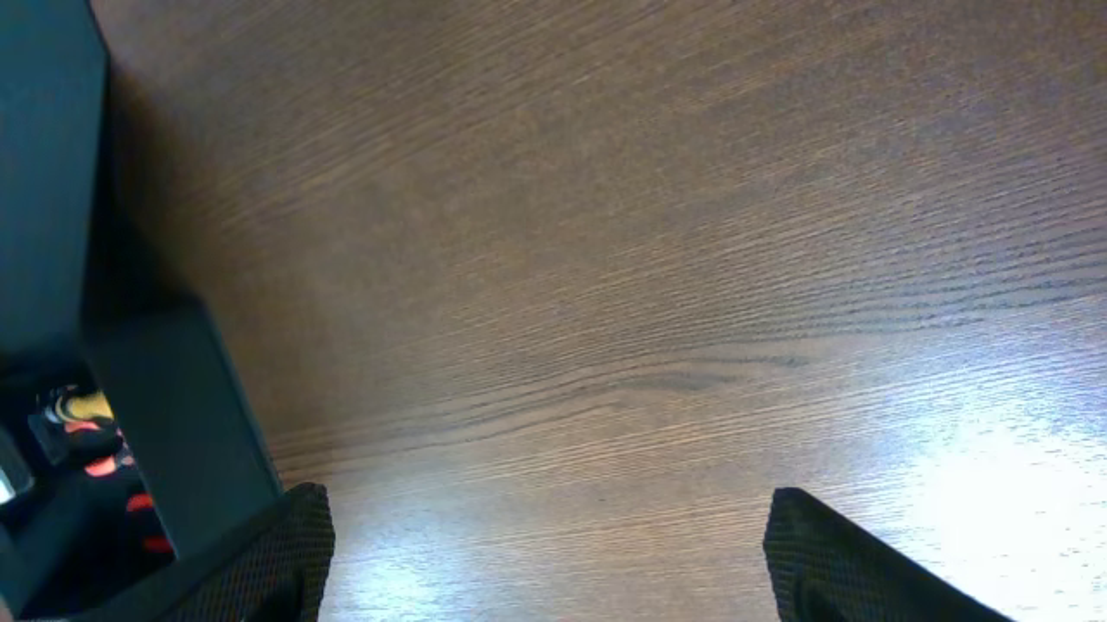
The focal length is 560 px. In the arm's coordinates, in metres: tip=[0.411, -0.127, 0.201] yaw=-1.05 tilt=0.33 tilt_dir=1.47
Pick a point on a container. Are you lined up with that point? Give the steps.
Container: at (175, 415)
Going straight down, the gripper lands at: (659, 286)
Error right in the image ≈ -0.286 m
Error up in the image ≈ -0.091 m
Image right, in the arm's axes = (cos(yaw), sin(yaw)) = (cos(-1.05), sin(-1.05)) = (0.498, -0.867)
Image up, in the arm's axes = (-sin(yaw), cos(yaw)) = (0.867, 0.498)
Move = error right × image right + error up × image up = -0.286 × (0.498, -0.867) + (-0.091) × (0.867, 0.498) = (-0.221, 0.203) m
Target = tip + move = (0.411, -0.127) + (-0.221, 0.203) = (0.190, 0.076) m
Length of the move = √((-0.221)² + 0.203²) = 0.300 m
Lined up (within 0.02 m)? 0.300 ≥ 0.02, so no
